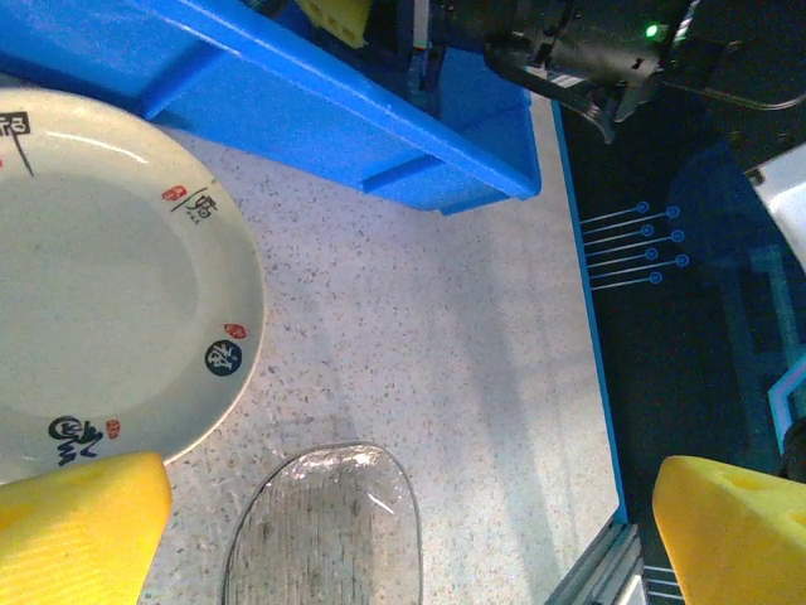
The end-effector-frame vertical offset from the gripper line to the plastic bin at (224, 74) comes out to 7 centimetres up.
Relative to the gripper, the plastic bin at (224, 74) is on the left.
The straight-line distance between the gripper tips and the plate at (132, 296) is 17 centimetres.
Only counting the approach direction, the plastic bin at (224, 74) is forward of the fingertip plane by 14 centimetres.
